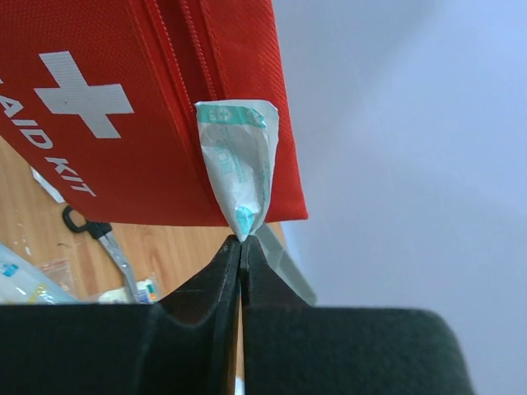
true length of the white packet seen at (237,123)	5 cm
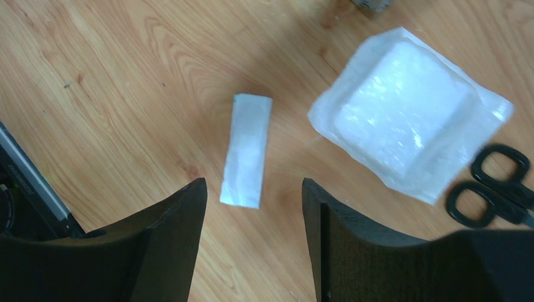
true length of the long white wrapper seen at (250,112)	9 cm
